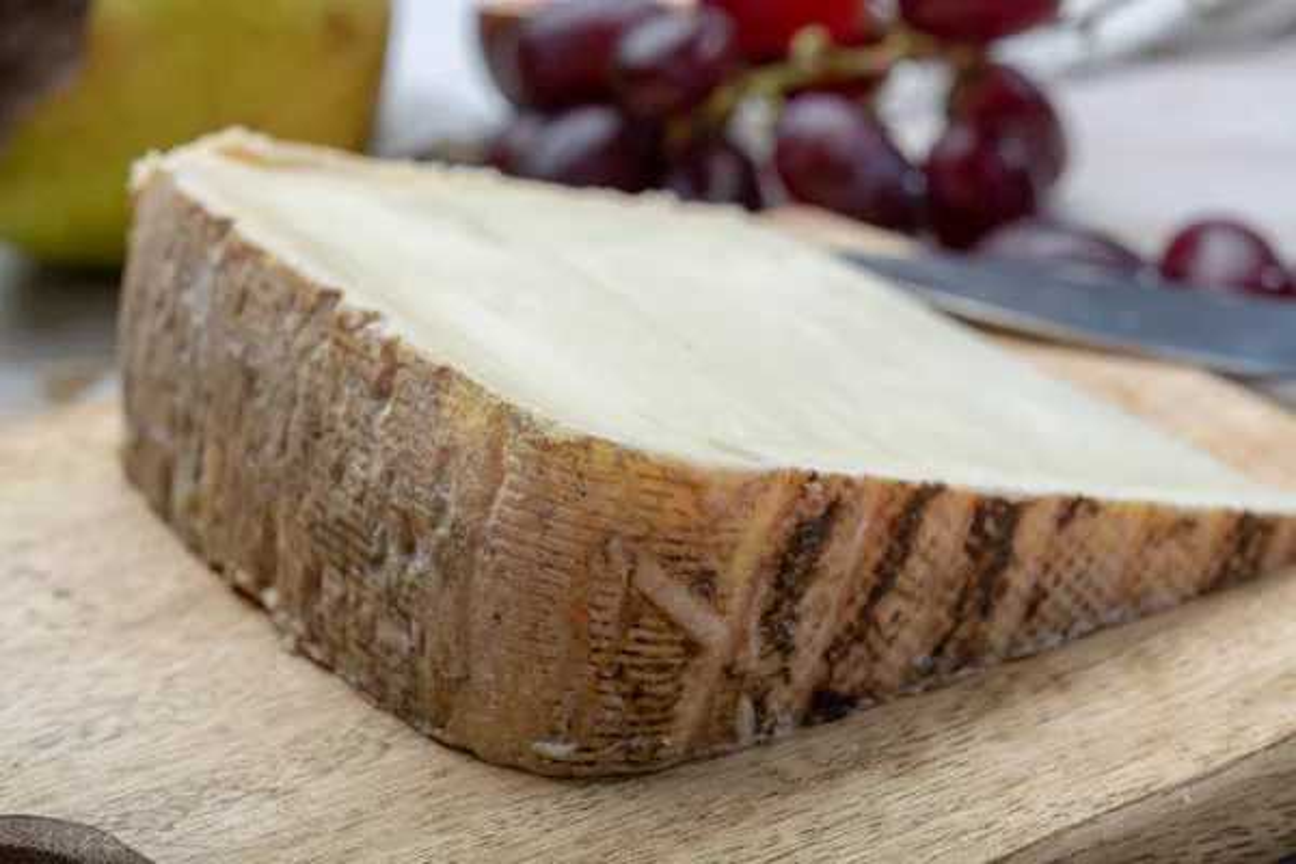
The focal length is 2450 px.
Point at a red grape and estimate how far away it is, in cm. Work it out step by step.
Position in the image: (1061, 247)
Endpoints: (986, 236), (1145, 262)
Apparent size = √((1145 - 986)² + (262 - 236)²) = 161 px
Actual size ≈ 2.5 cm
Depth = focal length · actual size / apparent size = 2450 · 2.5 / 161 = 38.0 cm
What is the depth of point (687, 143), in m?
0.400
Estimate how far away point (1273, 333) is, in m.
0.348
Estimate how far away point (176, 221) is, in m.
0.295
